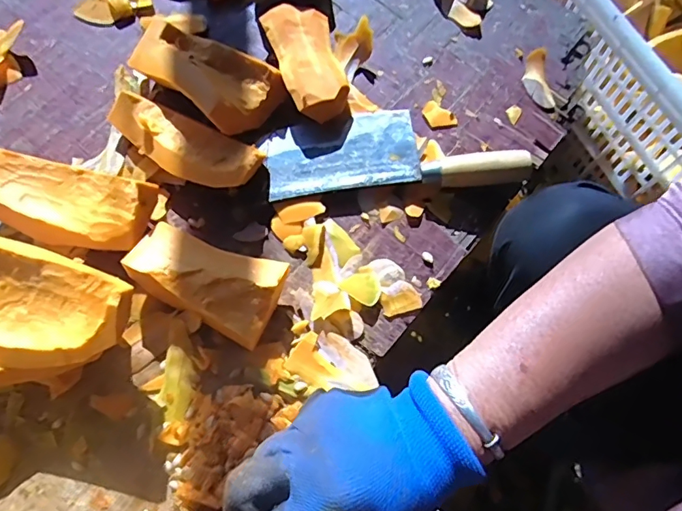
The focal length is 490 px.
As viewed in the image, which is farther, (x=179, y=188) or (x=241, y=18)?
(x=241, y=18)

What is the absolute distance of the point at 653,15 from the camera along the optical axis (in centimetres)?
68.9

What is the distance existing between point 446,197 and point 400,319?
0.418 ft

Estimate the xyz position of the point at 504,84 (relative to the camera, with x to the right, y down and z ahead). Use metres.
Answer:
(0.170, -0.178, 0.498)

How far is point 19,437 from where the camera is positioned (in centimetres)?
38.7

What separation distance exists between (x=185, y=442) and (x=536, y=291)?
28.7 centimetres

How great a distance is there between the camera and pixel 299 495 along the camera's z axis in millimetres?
240

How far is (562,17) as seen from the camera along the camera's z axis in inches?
20.28

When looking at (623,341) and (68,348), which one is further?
(68,348)

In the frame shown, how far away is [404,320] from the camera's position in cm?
42.1

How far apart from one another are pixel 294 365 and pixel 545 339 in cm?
20.5

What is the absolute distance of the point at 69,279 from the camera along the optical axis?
368mm

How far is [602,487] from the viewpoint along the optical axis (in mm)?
353

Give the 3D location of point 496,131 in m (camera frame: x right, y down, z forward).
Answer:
(0.156, -0.125, 0.481)

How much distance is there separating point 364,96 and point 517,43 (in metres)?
0.18

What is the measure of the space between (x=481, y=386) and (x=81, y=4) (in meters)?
0.56

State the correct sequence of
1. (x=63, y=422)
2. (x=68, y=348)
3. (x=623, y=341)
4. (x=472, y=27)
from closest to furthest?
(x=623, y=341) < (x=68, y=348) < (x=63, y=422) < (x=472, y=27)

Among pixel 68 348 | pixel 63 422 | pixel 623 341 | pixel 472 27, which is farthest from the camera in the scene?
pixel 472 27

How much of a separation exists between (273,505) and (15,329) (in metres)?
0.25

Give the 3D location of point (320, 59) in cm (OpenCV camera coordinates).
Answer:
(-2.0, -19.2, 47.7)

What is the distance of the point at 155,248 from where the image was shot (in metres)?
0.40

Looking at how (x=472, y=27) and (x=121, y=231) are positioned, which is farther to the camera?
(x=472, y=27)

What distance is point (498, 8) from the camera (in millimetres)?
526
